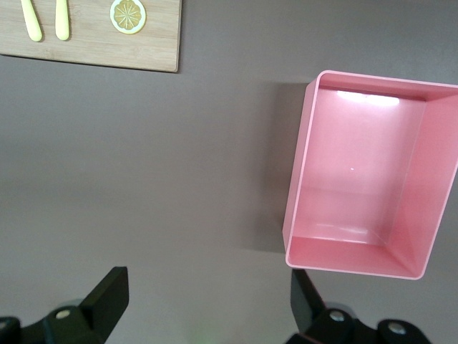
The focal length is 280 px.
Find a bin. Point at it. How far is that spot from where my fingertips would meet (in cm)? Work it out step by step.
Where the fingertips would meet: pixel (212, 274), depth: about 16.4 cm
Bin: pixel (301, 165), depth: about 42.9 cm
Forward = object depth - fingertip depth = 42.9 - 16.4 = 26.5 cm
Right of the fingertips: about 12.0 cm
Down from the fingertips: about -7.2 cm
Total distance = sqrt(forward^2 + right^2 + down^2) = sqrt(26.5^2 + 12.0^2 + (-7.2)^2) = 30.0 cm
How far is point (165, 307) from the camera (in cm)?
61.4
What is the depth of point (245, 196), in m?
0.548
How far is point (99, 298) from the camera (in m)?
0.116
